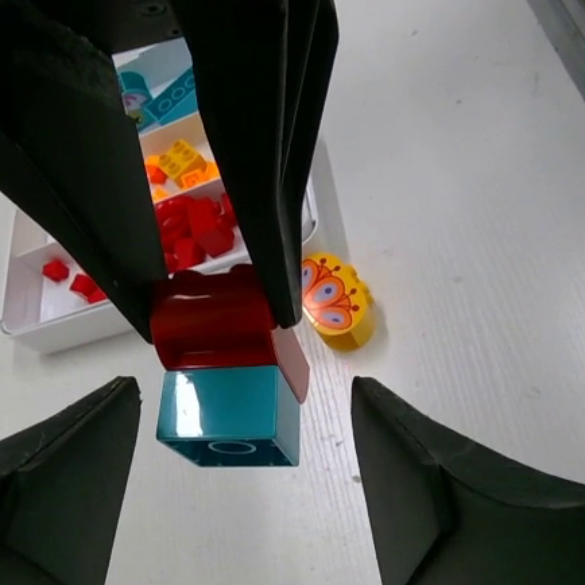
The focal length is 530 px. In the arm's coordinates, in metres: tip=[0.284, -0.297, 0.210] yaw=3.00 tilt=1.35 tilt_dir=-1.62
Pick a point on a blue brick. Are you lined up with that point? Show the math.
Blue brick: at (223, 417)
Going straight down, the gripper lands at: (240, 388)
Offset right in the picture ≈ 0.003 m
Offset up in the picture ≈ -0.013 m
Picture right, in the arm's axes = (cos(yaw), sin(yaw)) = (cos(3.00), sin(3.00)) = (-0.990, 0.141)
Picture up, in the arm's axes = (-sin(yaw), cos(yaw)) = (-0.141, -0.990)
Move = offset right × picture right + offset up × picture up = 0.003 × (-0.990, 0.141) + (-0.013) × (-0.141, -0.990) = (-0.001, 0.013) m
New position = tip + move = (0.284, -0.297) + (-0.001, 0.013) = (0.283, -0.284) m
Length of the move = √((-0.001)² + 0.013²) = 0.013 m
Lined up (within 0.02 m)? 0.013 < 0.02, so yes
